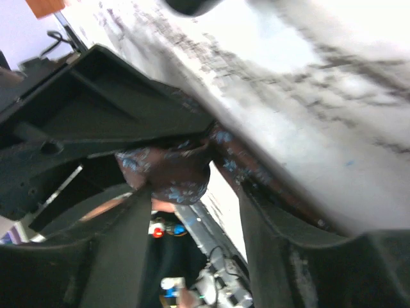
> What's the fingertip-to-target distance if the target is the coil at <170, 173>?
2.2 cm.
